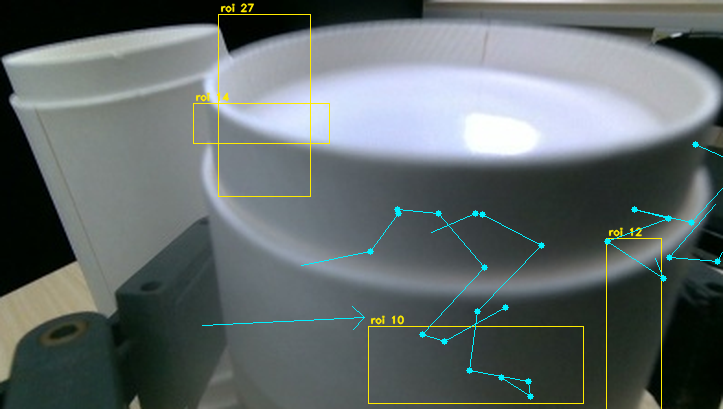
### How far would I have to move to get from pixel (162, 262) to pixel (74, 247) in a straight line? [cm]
About 7.4 cm.

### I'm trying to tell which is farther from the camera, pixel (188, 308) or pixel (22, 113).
Pixel (22, 113).

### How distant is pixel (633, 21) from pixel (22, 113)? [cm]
About 141.0 cm.

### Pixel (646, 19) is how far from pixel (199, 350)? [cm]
About 141.5 cm.

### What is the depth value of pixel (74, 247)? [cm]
About 12.5 cm.

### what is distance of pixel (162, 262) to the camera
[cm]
About 7.4 cm.

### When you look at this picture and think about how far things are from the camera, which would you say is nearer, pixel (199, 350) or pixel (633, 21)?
Pixel (199, 350).

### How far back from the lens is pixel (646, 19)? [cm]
About 108.7 cm.

